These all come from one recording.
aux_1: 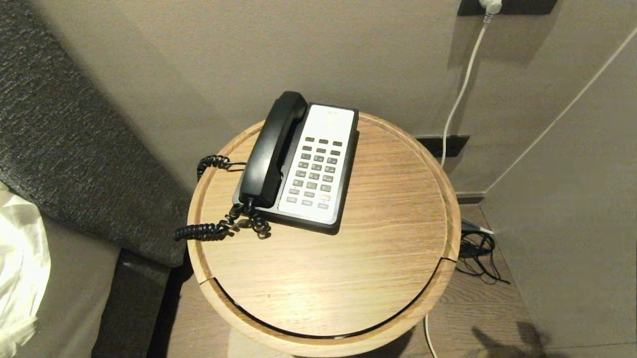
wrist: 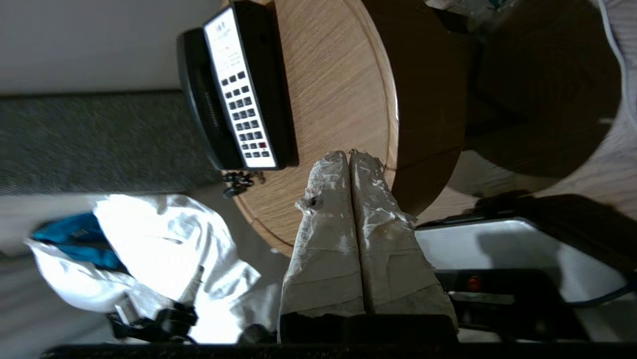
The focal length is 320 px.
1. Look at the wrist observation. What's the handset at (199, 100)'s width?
4.5 centimeters
